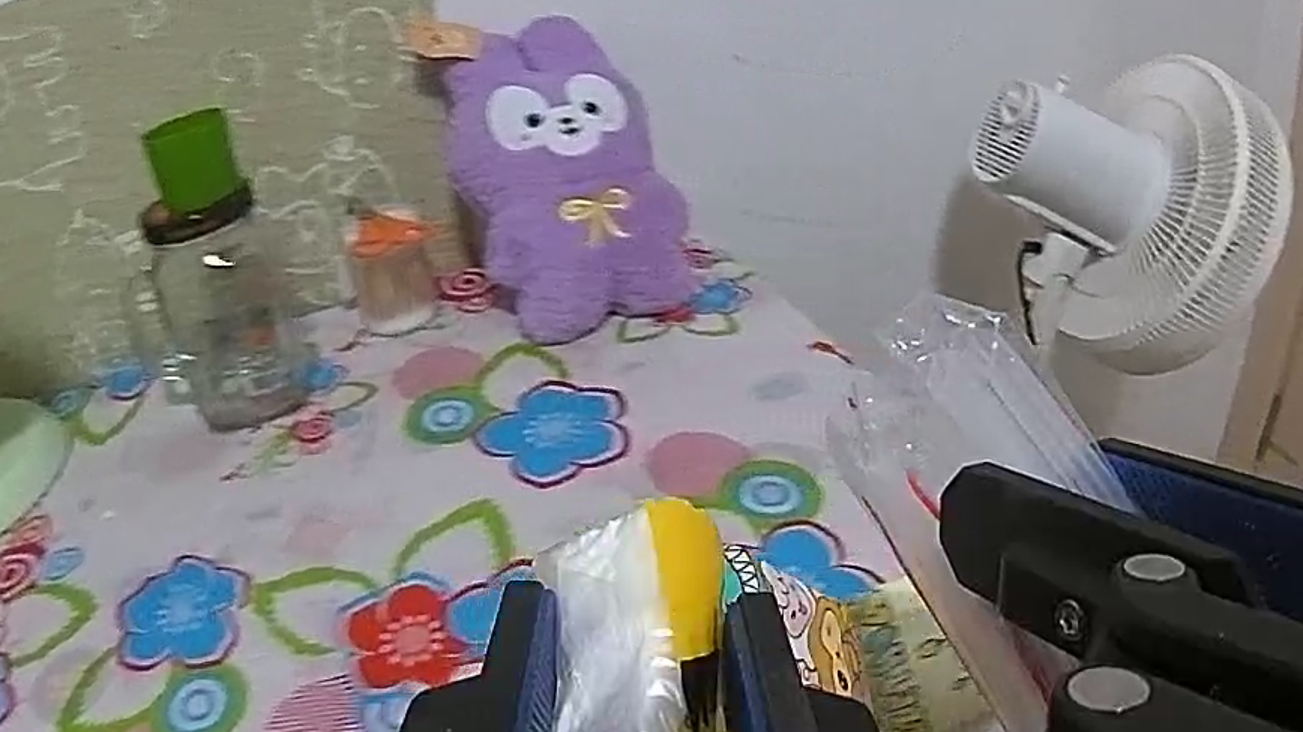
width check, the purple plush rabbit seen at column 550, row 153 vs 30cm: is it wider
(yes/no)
No.

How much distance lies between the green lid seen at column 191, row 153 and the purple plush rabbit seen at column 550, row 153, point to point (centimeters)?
22.1cm.

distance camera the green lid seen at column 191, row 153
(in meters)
0.459m.

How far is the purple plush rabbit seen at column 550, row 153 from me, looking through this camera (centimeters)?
56.7cm.

